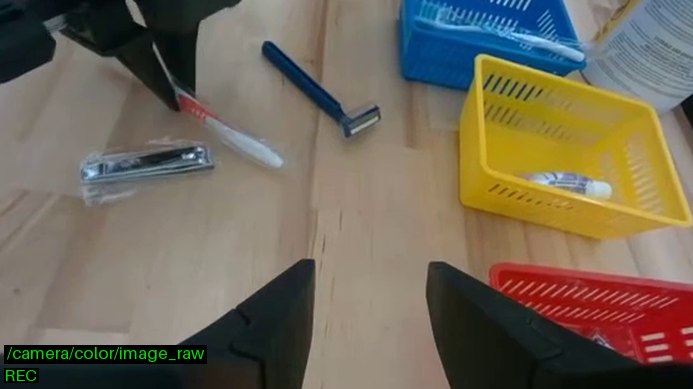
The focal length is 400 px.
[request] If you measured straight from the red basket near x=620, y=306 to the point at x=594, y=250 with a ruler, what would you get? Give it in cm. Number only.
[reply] 6.6
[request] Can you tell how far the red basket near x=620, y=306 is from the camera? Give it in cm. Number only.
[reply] 25.1
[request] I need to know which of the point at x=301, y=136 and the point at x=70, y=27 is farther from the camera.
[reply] point at x=301, y=136
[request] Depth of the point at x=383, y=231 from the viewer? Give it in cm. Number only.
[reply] 27.6
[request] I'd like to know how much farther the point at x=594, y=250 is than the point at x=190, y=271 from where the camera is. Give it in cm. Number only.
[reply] 7.5
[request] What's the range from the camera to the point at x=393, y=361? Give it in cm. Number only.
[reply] 23.4
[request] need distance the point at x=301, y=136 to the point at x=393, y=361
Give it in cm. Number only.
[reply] 16.8
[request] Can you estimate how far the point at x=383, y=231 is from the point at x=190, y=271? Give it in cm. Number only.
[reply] 12.6
